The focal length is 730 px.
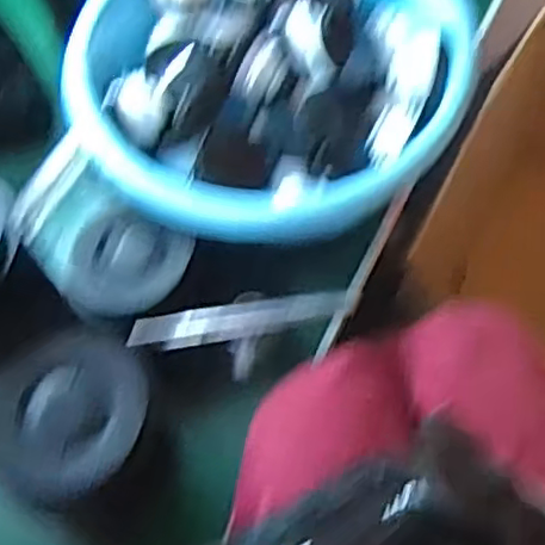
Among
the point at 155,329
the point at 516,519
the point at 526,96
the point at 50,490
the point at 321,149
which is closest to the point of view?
the point at 516,519

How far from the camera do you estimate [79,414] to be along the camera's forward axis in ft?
1.820

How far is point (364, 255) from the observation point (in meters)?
0.726

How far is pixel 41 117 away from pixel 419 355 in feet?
1.585

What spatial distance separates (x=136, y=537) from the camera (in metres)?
0.633

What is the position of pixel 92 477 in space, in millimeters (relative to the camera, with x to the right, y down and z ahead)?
(-124, 141, 542)

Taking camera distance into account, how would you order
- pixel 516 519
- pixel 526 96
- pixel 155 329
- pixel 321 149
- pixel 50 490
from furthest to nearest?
pixel 526 96
pixel 321 149
pixel 155 329
pixel 50 490
pixel 516 519

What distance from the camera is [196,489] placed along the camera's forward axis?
0.662 meters

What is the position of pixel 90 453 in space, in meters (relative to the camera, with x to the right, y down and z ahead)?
(-0.128, 0.126, 0.546)

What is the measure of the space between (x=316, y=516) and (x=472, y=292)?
0.855m

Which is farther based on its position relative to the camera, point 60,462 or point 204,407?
point 204,407

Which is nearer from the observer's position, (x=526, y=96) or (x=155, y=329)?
(x=155, y=329)

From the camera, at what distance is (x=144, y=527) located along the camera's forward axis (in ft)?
2.090

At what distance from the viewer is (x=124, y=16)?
69.7 centimetres

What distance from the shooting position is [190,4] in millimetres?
726

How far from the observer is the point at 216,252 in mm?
668

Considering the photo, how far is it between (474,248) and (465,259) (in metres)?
0.021

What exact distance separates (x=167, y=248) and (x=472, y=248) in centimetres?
60.8

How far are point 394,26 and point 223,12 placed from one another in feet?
0.575

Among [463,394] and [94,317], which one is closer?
[463,394]

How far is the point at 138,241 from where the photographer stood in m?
0.660

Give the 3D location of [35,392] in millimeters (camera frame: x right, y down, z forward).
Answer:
(-169, 84, 552)

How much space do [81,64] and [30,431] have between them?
0.329 m
